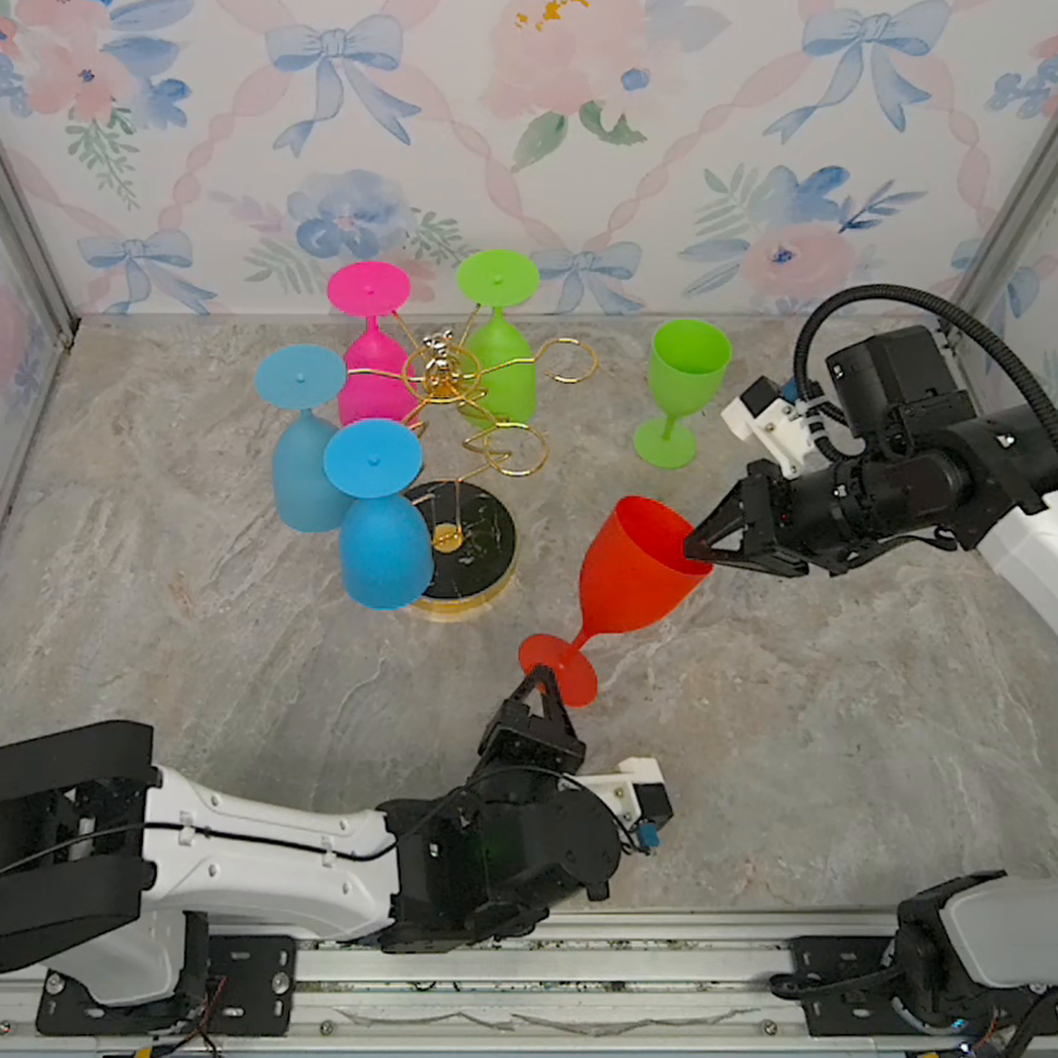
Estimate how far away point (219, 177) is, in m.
1.102
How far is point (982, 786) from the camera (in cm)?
86.2
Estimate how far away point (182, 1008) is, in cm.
64.1
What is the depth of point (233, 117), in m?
1.042
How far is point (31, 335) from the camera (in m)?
1.211
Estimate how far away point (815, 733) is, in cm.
89.6
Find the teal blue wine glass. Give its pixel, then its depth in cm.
(303, 379), 77.3 cm
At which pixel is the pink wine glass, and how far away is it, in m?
(379, 380), 0.775 m
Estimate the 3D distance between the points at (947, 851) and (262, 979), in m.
0.599
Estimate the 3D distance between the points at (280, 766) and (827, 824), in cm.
50.3
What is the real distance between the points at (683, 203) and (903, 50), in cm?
27.6
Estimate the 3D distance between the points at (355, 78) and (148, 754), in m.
0.763
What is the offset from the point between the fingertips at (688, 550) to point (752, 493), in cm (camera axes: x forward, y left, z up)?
-5.7, -3.2, 5.0
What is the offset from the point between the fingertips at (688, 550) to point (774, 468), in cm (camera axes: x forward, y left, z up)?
-7.0, -4.3, 6.8
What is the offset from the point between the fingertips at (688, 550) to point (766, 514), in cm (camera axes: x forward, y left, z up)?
-9.6, -2.9, 3.8
